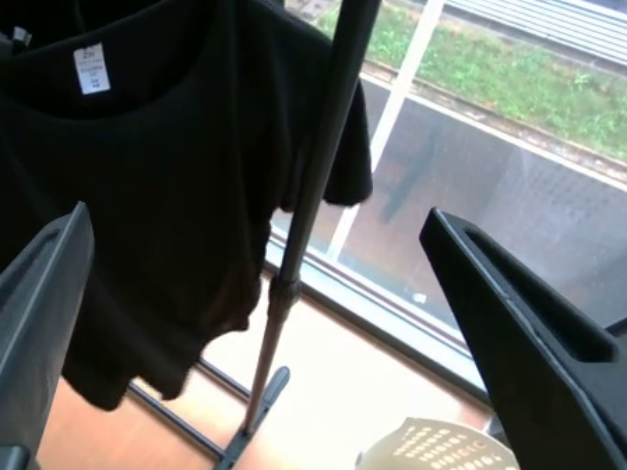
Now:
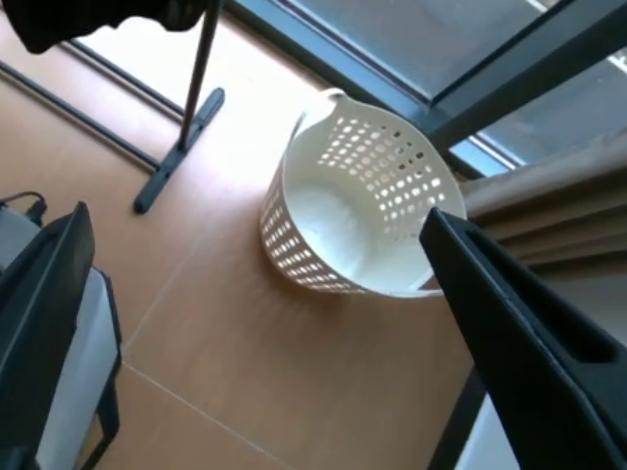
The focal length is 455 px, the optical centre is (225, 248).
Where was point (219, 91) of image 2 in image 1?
[285, 369]
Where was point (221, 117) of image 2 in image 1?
[287, 396]
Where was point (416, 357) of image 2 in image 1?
out of view
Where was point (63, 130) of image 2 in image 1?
[133, 413]
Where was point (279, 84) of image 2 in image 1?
[346, 358]
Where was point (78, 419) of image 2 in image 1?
out of view
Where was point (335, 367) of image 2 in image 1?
out of view
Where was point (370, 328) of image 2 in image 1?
out of view
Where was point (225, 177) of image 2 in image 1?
[292, 464]
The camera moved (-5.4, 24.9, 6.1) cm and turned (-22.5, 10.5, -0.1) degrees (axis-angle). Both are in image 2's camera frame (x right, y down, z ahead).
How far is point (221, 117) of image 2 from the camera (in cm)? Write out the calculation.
Match in image 1: (287, 396)
Lens distortion: small
Corrected for the turn = (287, 396) rotated by (22.5, -10.5, 0.1) degrees = (201, 211)
Shift in y = 211 - 117 = 94 px
Pixels from centre = 211 - 248 = -37 px
Depth = (focal length × move down - pixels from centre × move ahead) / shift = (455 × 24.9 - (-37) × 6.1) / 94 = (11329.5 - (-225.7)) / 94 = 11555.2 / 94 = 122.9 cm
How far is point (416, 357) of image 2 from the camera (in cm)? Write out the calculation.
Match in image 1: out of view, so can't triangulate
Depth by eye ≈ 125.2 cm
